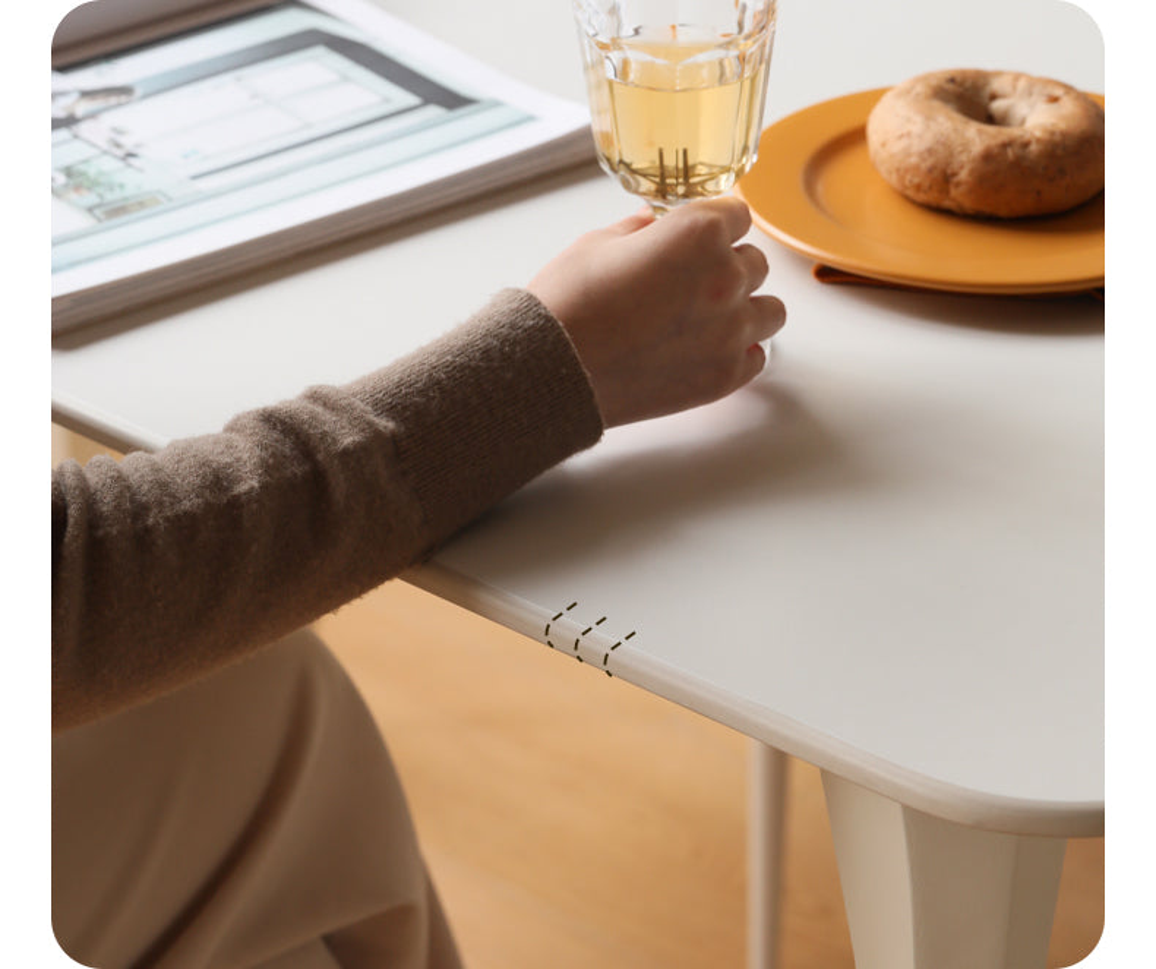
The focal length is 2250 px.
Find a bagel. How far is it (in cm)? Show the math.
Location: (986, 144)
Endpoints: (867, 132), (1101, 152)
Apparent span = sqrt((1101 - 867)^2 + (152 - 132)^2) = 235 px
Actual span: about 11.6 cm
Distance = focal length * actual span / apparent span = 2250 * 11.6 / 235 = 111.1 cm
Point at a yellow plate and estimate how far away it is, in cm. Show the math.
Location: (902, 232)
Endpoints: (755, 167), (1101, 281)
Apparent span = sqrt((1101 - 755)^2 + (281 - 167)^2) = 364 px
Actual span: about 18.1 cm
Distance = focal length * actual span / apparent span = 2250 * 18.1 / 364 = 111.9 cm
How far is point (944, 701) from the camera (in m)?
0.839
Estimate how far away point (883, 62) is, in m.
1.316
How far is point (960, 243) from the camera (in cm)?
110.4
